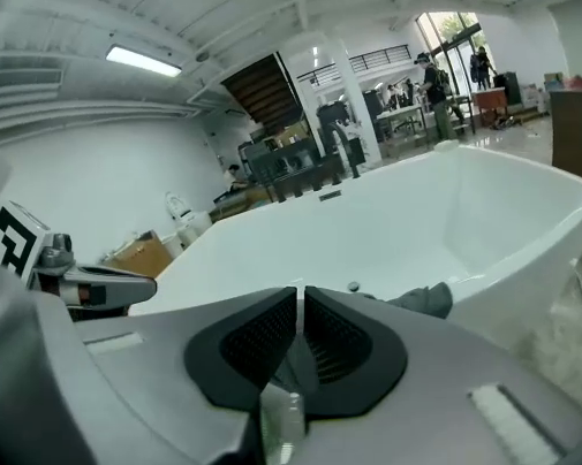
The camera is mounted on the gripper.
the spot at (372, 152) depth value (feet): 7.6
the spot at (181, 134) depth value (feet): 10.0
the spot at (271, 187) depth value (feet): 9.9
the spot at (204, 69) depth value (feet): 6.7
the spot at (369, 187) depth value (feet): 2.3
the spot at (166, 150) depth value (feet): 8.8
